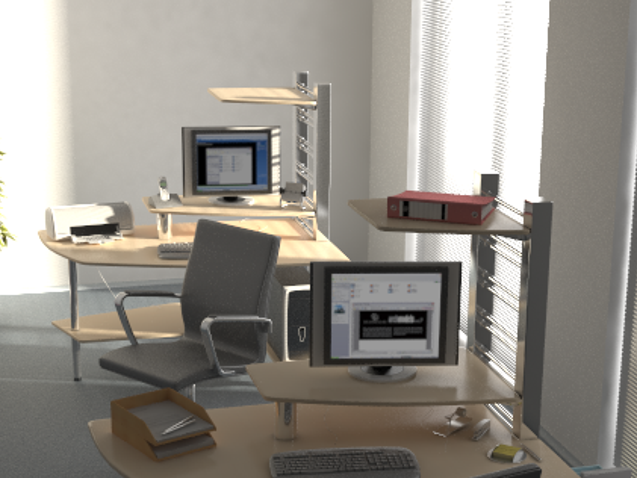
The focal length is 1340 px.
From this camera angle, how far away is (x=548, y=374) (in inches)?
251

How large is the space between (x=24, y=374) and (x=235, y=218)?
2161 mm

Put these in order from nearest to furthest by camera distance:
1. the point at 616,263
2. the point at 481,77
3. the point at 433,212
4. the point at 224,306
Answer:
the point at 433,212 → the point at 616,263 → the point at 224,306 → the point at 481,77

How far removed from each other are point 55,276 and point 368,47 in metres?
2.52

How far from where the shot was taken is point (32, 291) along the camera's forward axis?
873cm

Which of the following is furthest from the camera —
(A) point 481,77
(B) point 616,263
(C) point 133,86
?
(C) point 133,86

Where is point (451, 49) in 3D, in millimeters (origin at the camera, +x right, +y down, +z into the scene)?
(794, -1128, 7991)

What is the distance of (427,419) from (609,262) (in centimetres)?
142

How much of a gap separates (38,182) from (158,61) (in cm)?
107

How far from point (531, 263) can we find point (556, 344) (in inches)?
78.1

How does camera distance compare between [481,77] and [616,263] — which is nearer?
[616,263]

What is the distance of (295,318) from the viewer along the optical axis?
697cm

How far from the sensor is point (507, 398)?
4485 millimetres

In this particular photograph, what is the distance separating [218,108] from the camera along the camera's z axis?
8765mm

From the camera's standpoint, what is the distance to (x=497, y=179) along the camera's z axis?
4789 millimetres

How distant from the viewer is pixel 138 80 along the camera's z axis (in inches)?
338

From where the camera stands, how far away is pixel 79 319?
23.9 feet

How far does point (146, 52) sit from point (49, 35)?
1.94 ft

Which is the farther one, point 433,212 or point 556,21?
point 556,21

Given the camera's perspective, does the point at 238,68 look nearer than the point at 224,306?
No

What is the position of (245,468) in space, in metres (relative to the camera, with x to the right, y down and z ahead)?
(-0.23, 0.74, 4.31)

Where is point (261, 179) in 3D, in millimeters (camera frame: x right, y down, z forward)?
(-304, -318, 7249)

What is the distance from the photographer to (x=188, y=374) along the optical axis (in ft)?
18.7
